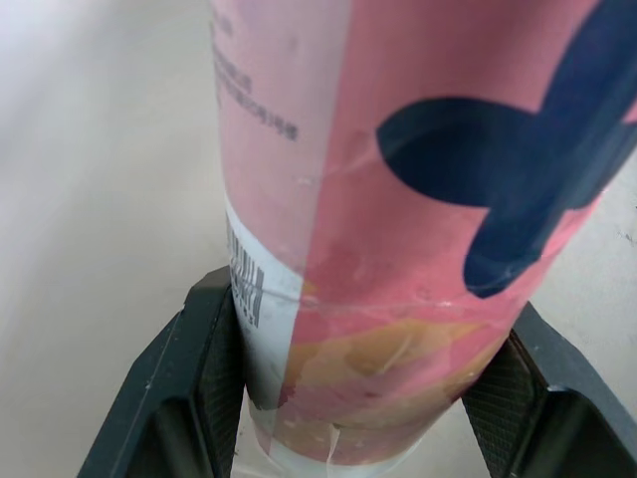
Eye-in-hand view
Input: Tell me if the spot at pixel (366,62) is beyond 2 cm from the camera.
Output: Yes
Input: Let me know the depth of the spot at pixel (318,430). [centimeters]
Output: ~6.8 cm
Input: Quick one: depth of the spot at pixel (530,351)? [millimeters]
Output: ~63 mm
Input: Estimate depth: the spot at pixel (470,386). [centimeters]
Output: ~7.0 cm
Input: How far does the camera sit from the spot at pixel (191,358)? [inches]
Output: ~2.4 in
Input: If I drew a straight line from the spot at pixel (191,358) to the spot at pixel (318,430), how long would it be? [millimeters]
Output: ~26 mm
